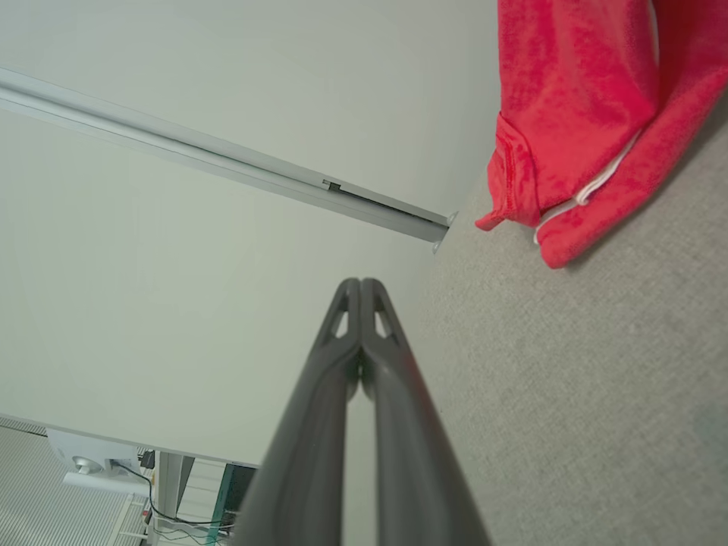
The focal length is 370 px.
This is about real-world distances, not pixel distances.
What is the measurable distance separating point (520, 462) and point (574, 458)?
0.038 meters

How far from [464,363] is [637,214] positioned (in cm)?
15.9

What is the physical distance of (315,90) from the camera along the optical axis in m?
0.612

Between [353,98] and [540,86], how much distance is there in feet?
1.431

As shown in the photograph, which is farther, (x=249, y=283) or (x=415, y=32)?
(x=249, y=283)

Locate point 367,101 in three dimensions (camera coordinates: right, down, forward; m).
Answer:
(0.006, -0.290, 0.624)

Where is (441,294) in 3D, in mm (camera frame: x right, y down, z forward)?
(79, 22, 379)

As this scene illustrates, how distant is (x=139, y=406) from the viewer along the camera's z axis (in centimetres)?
109.1

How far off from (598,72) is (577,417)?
16.9 centimetres

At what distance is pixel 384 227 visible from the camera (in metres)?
0.762

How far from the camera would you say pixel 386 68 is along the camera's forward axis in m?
0.594

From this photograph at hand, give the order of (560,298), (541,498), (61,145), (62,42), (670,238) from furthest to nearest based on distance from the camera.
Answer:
(61,145)
(62,42)
(560,298)
(541,498)
(670,238)

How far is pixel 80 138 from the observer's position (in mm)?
652

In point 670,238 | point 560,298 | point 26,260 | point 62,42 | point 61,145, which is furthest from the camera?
point 26,260

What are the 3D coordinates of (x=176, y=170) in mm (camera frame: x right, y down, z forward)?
(-351, -192, 688)

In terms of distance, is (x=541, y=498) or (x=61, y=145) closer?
(x=541, y=498)

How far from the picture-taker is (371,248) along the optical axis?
792mm

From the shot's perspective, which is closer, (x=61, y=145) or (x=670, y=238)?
(x=670, y=238)

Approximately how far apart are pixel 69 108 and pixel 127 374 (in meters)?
0.694

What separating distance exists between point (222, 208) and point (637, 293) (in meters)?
0.709

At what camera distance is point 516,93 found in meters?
0.264

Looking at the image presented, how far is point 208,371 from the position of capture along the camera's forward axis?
1.008m

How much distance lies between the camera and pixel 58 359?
3.196 feet
